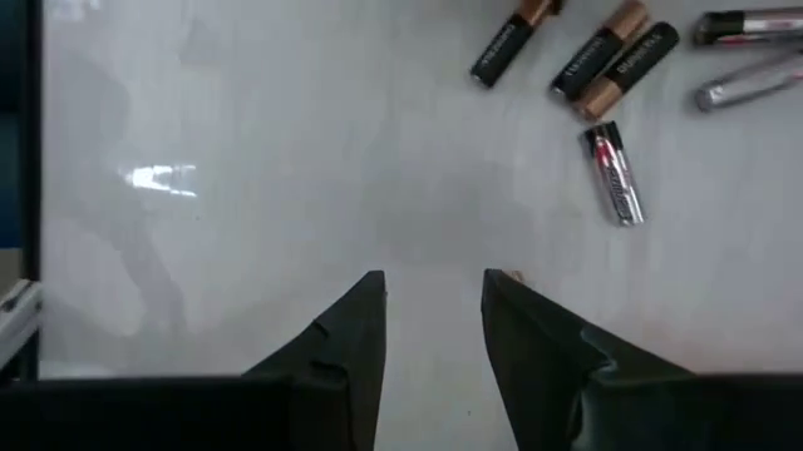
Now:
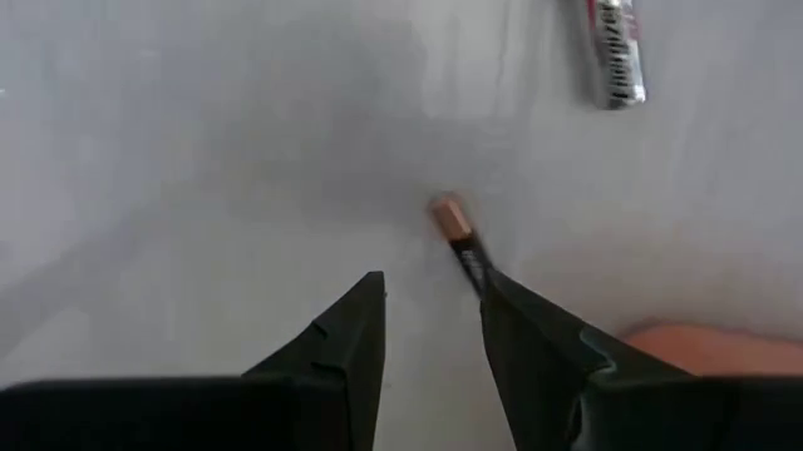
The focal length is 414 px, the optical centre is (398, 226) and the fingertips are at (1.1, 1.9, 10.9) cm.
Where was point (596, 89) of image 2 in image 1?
[612, 213]
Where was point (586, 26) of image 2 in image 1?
[601, 178]
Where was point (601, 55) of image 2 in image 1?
[612, 194]
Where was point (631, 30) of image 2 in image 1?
[628, 181]
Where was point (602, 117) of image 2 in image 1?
[620, 230]
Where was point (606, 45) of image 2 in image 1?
[613, 189]
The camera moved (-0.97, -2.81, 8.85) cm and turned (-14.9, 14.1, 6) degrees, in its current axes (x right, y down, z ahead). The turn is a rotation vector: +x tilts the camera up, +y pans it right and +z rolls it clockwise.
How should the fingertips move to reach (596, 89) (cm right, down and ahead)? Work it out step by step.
In image 1: (612, 213)
Lens distortion: small
Without the rotation = (612, 213) rotated by (14.9, -14.1, -6) degrees = (494, 91)
Disparity in x = 494 - 596 = -102 px
Pixels from centre = 494 - 398 = 96 px
Depth = (focal length * move right - pixels from centre * move ahead) / disparity = (414 * (-0.97) - 96 * 8.85) / (-102) = (-401.58 - 849.6) / (-102) = -1251.18 / (-102) = 12.3 cm
Right of the camera = (x - centre x) * depth / focal length = (596 - 398) * 12.3 / 414 = 5.9 cm
Down from the camera = (y - centre y) * depth / focal length = (89 - 226) * 12.3 / 414 = -4.1 cm
Offset = (right, down, depth) - fingertips = (5.9, -4.1, 12.3) - (1.1, 1.9, 10.9) = (4.8, -6.0, 1.4) cm
Between the fingers? no
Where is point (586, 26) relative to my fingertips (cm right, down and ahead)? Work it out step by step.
In image 1: (601, 178)
Lens distortion: small
Without the rotation = (601, 178) rotated by (14.9, -14.1, -6) degrees = (484, 56)
Disparity in x = 484 - 586 = -102 px
Pixels from centre = 484 - 398 = 86 px
Depth = (focal length * move right - pixels from centre * move ahead) / disparity = (414 * (-0.97) - 86 * 8.85) / (-102) = (-401.58 - 761.1) / (-102) = -1162.68 / (-102) = 11.4 cm
Right of the camera: about 5.3 cm
Down from the camera: about -5.6 cm
Offset = (right, down, depth) - fingertips = (5.3, -5.6, 11.4) - (1.1, 1.9, 10.9) = (4.2, -7.5, 0.5) cm
Between the fingers? no
